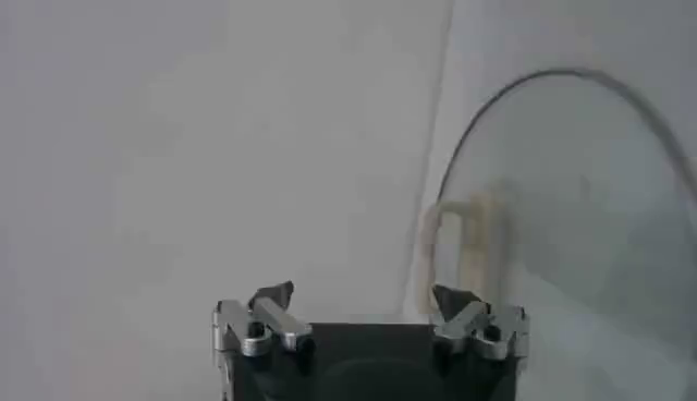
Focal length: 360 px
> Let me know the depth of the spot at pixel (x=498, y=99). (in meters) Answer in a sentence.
From the viewpoint of this photo, the spot at pixel (x=498, y=99) is 0.311m away.
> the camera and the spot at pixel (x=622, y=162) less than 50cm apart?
yes
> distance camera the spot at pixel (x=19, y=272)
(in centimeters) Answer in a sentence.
From the viewpoint of this photo, the spot at pixel (x=19, y=272) is 44.7cm away.
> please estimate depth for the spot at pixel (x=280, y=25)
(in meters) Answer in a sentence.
Seen from the camera, the spot at pixel (x=280, y=25) lies at a depth of 0.417m.
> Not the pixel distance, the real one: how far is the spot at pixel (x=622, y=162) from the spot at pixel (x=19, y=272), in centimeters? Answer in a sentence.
Between the spot at pixel (x=622, y=162) and the spot at pixel (x=19, y=272), the distance is 62.3cm.
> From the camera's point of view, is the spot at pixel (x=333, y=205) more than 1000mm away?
no
